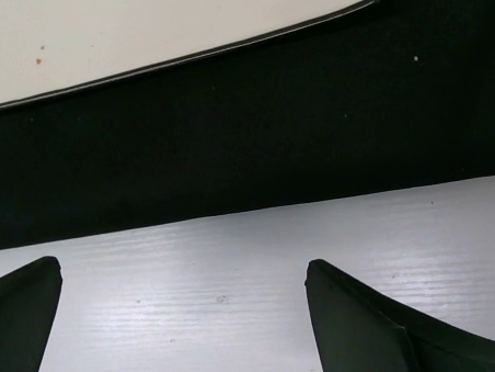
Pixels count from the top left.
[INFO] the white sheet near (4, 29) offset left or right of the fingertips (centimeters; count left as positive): 8.4
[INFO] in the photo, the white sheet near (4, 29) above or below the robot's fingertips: above
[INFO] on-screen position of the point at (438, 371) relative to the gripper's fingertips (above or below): below
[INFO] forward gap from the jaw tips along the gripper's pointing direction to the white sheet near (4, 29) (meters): 0.109
